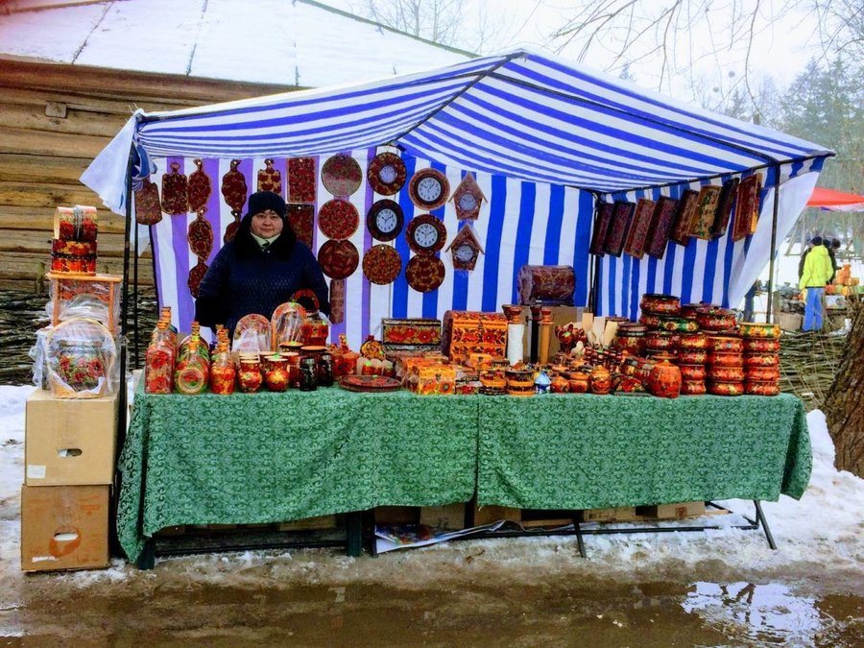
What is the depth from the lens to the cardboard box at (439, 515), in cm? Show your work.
Edge pixels: (419, 518), (464, 516)
Real size parallel to the image plane ≈ 23.9 cm
Size in the image = sqrt((464 - 419)^2 + (518 - 516)^2) = 45 px
Focal length ≈ 680 px
Depth = focal length * real size / size in the image = 680 * 23.9 / 45 = 361.2 cm
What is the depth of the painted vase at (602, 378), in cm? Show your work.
Edge pixels: (601, 365), (601, 394)
Real size parallel to the image plane ≈ 15.0 cm
Size in the image = 394 - 365 = 29 px
Depth = focal length * real size / size in the image = 680 * 15.0 / 29 = 351.7 cm
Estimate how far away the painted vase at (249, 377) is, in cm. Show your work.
Edge pixels: (249, 357), (249, 393)
Real size parallel to the image plane ≈ 16.3 cm
Size in the image = 393 - 357 = 36 px
Depth = focal length * real size / size in the image = 680 * 16.3 / 36 = 307.9 cm
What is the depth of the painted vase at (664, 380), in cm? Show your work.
Edge pixels: (664, 357), (664, 398)
Real size parallel to the image plane ≈ 20.8 cm
Size in the image = 398 - 357 = 41 px
Depth = focal length * real size / size in the image = 680 * 20.8 / 41 = 345.0 cm
